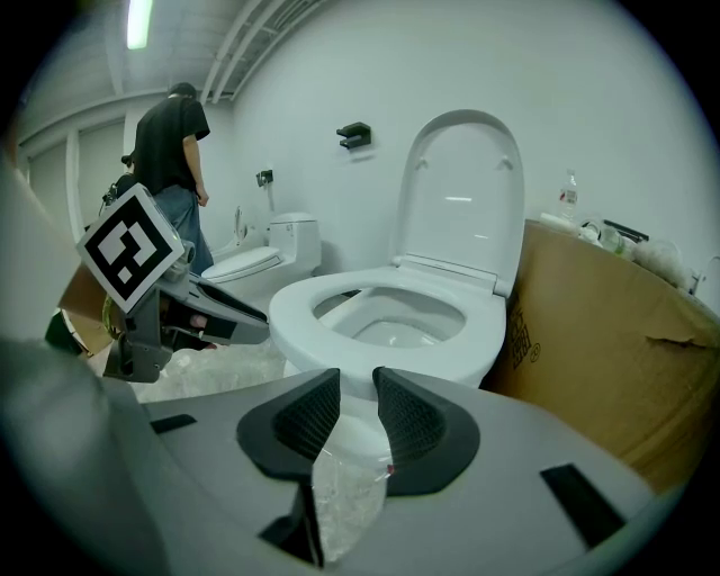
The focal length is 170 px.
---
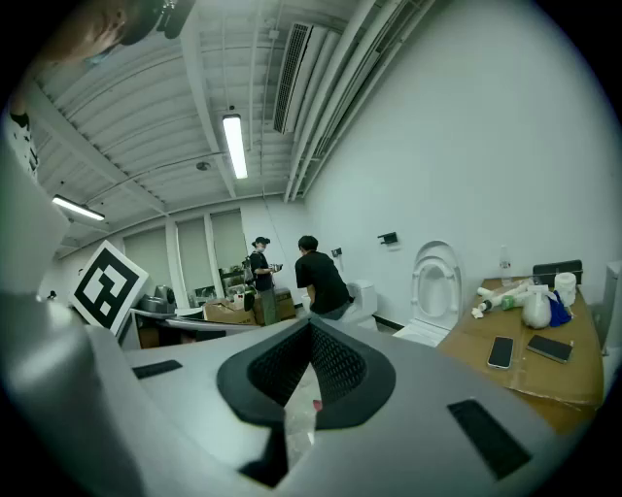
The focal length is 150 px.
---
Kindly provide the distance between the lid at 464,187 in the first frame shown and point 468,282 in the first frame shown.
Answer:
28.2 cm.
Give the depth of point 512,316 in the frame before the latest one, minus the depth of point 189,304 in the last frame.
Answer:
-233.1 cm.
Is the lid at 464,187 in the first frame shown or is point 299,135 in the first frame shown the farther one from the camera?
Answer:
Point 299,135 in the first frame shown.
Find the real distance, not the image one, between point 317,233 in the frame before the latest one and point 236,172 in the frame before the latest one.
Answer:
216.8 cm.
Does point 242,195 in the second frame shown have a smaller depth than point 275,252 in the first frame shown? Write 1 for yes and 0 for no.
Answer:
0
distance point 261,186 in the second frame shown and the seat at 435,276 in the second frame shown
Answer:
335.7 cm.
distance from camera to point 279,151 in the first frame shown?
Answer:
118.6 cm.
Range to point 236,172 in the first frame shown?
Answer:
186.4 cm.
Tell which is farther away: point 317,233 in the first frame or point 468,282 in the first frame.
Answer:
Point 317,233 in the first frame.
